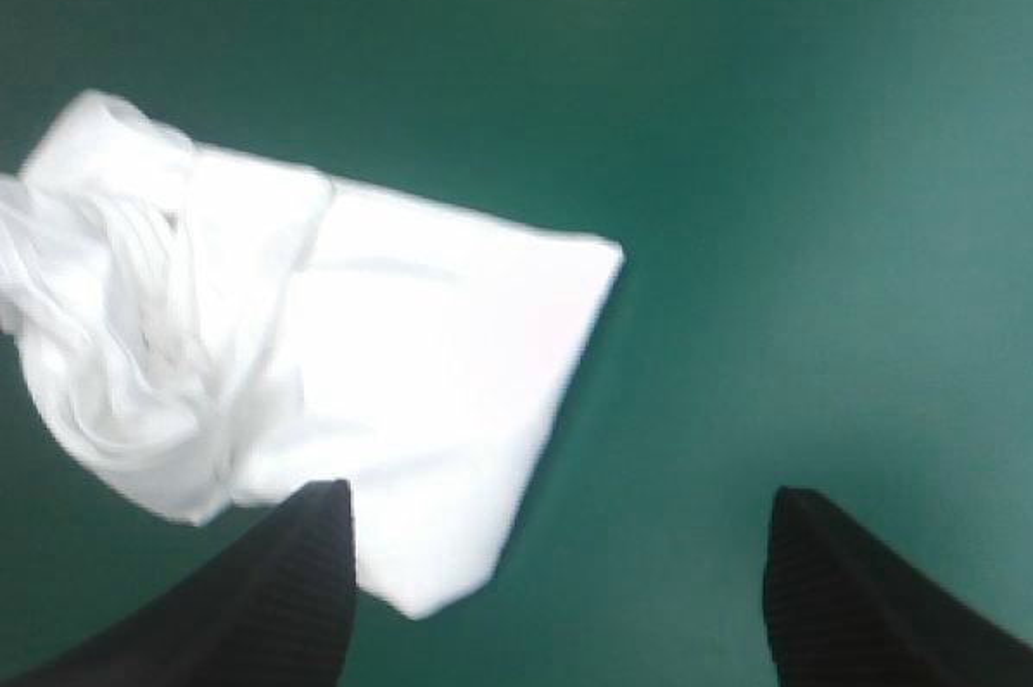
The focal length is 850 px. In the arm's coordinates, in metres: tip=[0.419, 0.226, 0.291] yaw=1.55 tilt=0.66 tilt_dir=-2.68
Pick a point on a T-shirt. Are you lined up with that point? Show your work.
T-shirt: at (399, 344)
Going straight down, the gripper lands at: (735, 523)
Error right in the picture ≈ -0.128 m
Error up in the picture ≈ 0.066 m
Picture right, in the arm's axes = (cos(yaw), sin(yaw)) = (cos(1.55), sin(1.55)) = (0.021, 1.000)
Picture up, in the arm's axes = (-sin(yaw), cos(yaw)) = (-1.000, 0.021)
Move = error right · picture right + error up · picture up = -0.128 · (0.021, 1.000) + 0.066 · (-1.000, 0.021) = (-0.069, -0.127) m
New position = tip + move = (0.419, 0.226) + (-0.069, -0.127) = (0.350, 0.099) m
Length of the move = √((-0.069)² + (-0.127)²) = 0.145 m
Lined up (within 0.02 m)? 0.145 ≥ 0.02, so no
